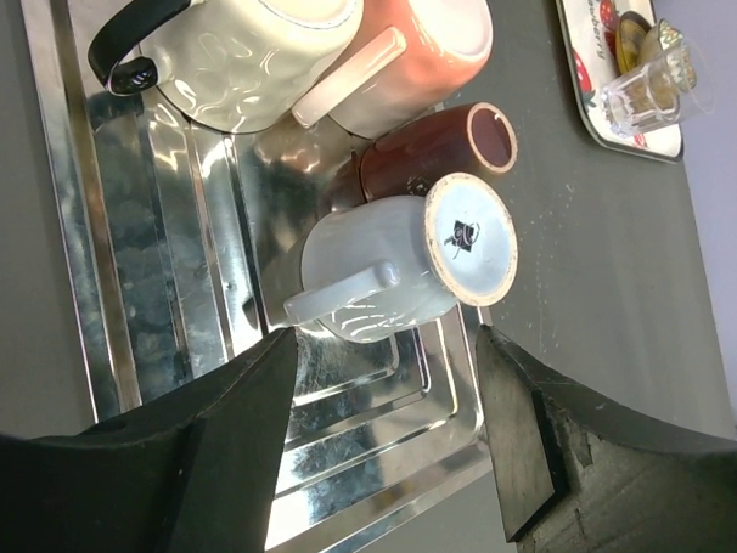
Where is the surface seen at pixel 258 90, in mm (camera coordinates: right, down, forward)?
(-53, -90, 230)

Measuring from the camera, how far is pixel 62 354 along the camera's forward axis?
0.672 feet

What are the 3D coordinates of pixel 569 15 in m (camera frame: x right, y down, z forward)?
(0.227, -0.295, 0.526)

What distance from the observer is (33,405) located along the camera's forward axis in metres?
0.198

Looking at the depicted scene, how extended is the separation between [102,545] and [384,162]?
0.881 ft

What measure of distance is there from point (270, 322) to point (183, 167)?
0.094 metres

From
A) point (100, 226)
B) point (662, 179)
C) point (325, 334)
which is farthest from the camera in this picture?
point (662, 179)

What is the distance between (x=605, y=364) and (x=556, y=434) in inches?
17.12

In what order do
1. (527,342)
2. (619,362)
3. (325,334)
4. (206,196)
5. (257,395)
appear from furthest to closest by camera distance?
(619,362), (527,342), (325,334), (206,196), (257,395)

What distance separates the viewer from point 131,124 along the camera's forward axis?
23.9cm

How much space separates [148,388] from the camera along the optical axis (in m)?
0.223

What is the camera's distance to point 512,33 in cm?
46.1

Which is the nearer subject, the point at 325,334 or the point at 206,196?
the point at 206,196

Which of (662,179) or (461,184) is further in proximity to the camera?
(662,179)

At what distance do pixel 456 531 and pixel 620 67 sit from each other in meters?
0.570

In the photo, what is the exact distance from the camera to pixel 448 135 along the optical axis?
10.42 inches

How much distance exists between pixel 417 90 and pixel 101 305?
0.199 meters

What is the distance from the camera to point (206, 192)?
0.255m

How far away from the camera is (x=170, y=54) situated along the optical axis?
22.0 cm

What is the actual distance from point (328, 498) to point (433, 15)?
270mm

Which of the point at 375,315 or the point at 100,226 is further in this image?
the point at 375,315

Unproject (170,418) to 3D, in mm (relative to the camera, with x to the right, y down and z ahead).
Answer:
(-33, 24, 80)

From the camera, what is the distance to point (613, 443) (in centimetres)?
6.2
